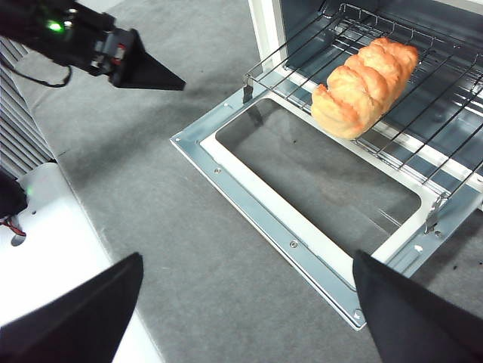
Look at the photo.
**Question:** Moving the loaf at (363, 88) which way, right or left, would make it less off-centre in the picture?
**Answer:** left

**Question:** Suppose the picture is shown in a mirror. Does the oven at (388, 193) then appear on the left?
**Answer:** yes

